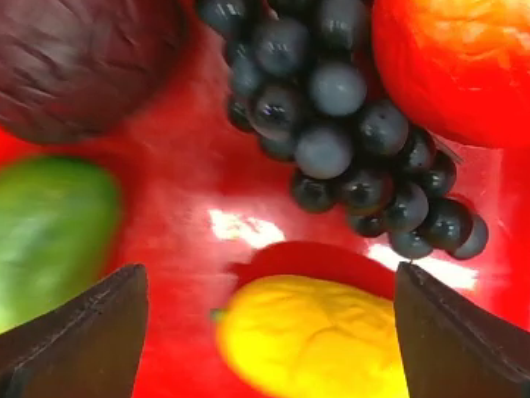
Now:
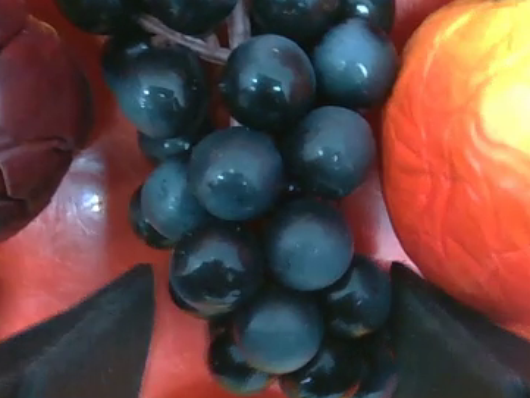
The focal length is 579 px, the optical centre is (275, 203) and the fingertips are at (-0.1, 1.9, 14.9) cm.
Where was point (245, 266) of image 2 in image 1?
[292, 103]
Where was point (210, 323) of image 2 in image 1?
[288, 165]
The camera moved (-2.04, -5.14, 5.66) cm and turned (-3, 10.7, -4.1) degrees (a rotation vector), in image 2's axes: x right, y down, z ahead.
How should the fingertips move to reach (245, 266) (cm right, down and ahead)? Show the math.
Match in image 1: (292, 103)
Lens distortion: small
With the camera's turn undone = (292, 103) rotated by (3, -10.7, 4.1) degrees = (191, 68)
Parallax in y = 68 - 266 = -198 px
Pixels from centre = 68 - 203 = -135 px
Depth = (focal length · move down - pixels from centre · move ahead) / parallax = (579 · (-5.14) - (-135) · 5.66) / (-198) = (-2976.06 - (-764.1)) / (-198) = -2211.96 / (-198) = 11.2 cm
Right of the camera = (x - centre x) · depth / focal length = (245 - 275) · 11.2 / 579 = -0.6 cm
Down from the camera = (y - centre y) · depth / focal length = (266 - 203) · 11.2 / 579 = 1.2 cm
From the fingertips = (right, down, depth) - fingertips = (-0.6, 1.2, 11.2) - (-0.1, 1.9, 14.9) = (-0.5, -0.7, -3.7) cm
Between the fingers? no
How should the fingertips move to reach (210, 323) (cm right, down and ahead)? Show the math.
Match in image 1: (288, 165)
Lens distortion: small
With the camera's turn undone = (288, 165) rotated by (3, -10.7, 4.1) degrees = (183, 131)
Parallax in y = 131 - 323 = -192 px
Pixels from centre = 131 - 203 = -72 px
Depth = (focal length · move down - pixels from centre · move ahead) / parallax = (579 · (-5.14) - (-72) · 5.66) / (-192) = (-2976.06 - (-407.52)) / (-192) = -2568.54 / (-192) = 13.4 cm
Right of the camera = (x - centre x) · depth / focal length = (210 - 275) · 13.4 / 579 = -1.5 cm
Down from the camera = (y - centre y) · depth / focal length = (323 - 203) · 13.4 / 579 = 2.8 cm
From the fingertips = (right, down, depth) - fingertips = (-1.5, 2.8, 13.4) - (-0.1, 1.9, 14.9) = (-1.4, 0.9, -1.5) cm
Between the fingers? yes
